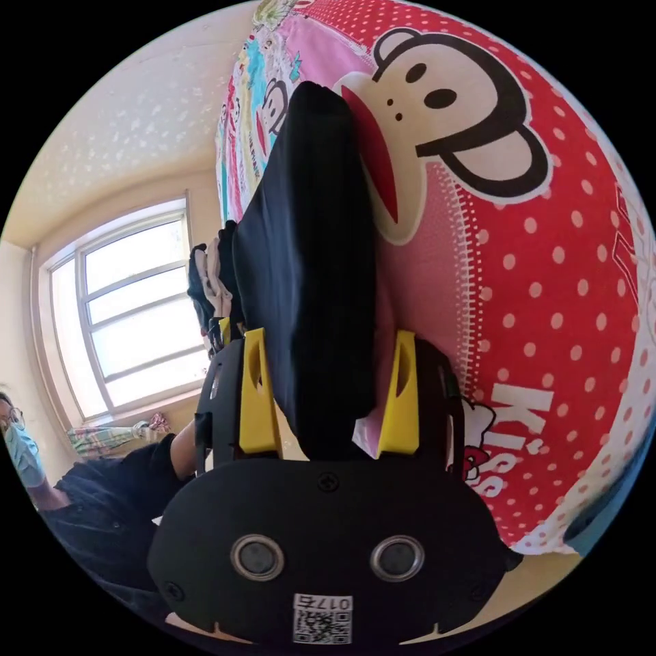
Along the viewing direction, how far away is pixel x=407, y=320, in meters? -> The camera is 0.120 meters from pixel x=407, y=320.
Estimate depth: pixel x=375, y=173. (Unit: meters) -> It's roughly 0.103 meters from the lens.
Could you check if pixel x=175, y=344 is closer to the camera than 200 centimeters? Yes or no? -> Yes.
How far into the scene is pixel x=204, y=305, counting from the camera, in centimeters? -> 50.3 centimeters, roughly.
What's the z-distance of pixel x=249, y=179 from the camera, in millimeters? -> Its depth is about 321 millimeters.
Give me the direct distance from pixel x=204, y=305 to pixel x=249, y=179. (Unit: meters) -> Best guess: 0.371 meters.
